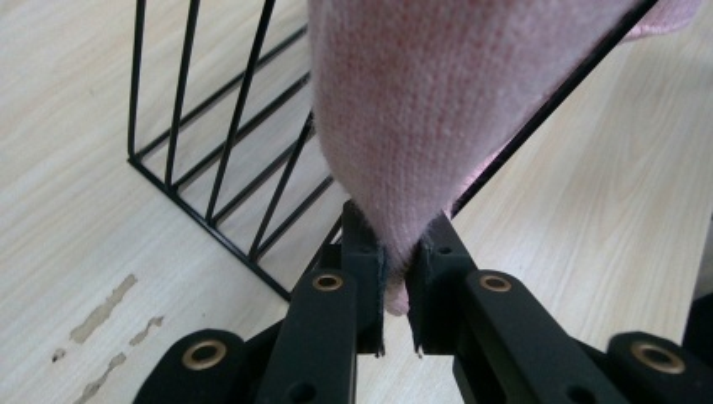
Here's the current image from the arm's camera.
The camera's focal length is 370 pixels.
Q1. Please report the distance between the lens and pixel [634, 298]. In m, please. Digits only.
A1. 0.242

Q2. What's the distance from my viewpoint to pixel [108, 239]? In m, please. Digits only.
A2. 0.200

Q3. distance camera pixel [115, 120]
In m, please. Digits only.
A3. 0.229

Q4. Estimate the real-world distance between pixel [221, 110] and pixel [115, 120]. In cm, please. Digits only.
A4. 6.4

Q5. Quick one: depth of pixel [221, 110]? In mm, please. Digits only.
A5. 246

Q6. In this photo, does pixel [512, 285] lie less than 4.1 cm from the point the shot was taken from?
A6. No.

